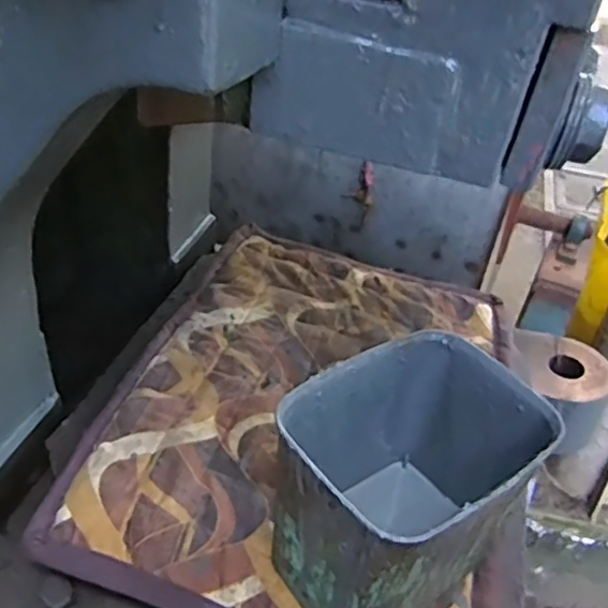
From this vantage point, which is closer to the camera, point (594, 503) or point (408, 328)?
point (408, 328)

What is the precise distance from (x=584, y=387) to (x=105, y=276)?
61.2 cm

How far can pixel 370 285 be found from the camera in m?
0.758

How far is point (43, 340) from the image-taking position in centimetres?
51.7

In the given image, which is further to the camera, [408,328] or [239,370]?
[408,328]

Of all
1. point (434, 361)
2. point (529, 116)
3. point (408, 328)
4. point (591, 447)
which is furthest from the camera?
point (591, 447)

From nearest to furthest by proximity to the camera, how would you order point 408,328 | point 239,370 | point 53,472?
point 53,472, point 239,370, point 408,328

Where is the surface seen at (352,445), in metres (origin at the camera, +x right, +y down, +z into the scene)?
(0.035, 0.104, 0.466)

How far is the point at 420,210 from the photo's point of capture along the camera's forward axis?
1079mm

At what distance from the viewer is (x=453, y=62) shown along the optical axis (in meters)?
0.340

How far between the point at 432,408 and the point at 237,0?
30.9cm

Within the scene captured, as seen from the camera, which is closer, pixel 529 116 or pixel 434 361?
pixel 529 116

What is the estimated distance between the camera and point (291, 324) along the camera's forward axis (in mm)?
679

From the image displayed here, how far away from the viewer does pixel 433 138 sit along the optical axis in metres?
0.365

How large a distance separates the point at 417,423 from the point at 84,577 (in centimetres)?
27.3

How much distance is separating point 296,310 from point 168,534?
29.5cm

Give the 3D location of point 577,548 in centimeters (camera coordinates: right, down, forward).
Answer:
(56.1, 50.2, 129.9)

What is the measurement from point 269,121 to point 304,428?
188 millimetres

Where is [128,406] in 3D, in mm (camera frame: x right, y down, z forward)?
(-153, 90, 557)

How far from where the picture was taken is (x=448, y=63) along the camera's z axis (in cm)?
34.1

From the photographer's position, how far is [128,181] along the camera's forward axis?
2.487 feet

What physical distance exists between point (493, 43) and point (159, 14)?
0.166 m

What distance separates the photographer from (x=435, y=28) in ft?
1.098
